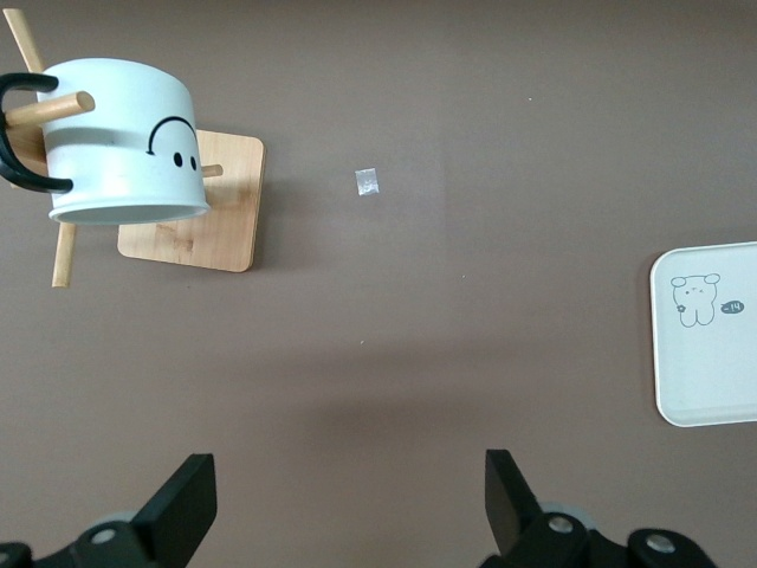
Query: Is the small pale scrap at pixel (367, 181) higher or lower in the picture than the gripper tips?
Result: higher
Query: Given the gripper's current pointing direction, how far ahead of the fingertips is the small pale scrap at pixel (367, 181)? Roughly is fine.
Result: 0.40 metres
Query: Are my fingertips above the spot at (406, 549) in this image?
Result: yes
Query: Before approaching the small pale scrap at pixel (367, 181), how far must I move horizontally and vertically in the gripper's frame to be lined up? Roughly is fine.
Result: 0.01 metres to the left, 0.16 metres up
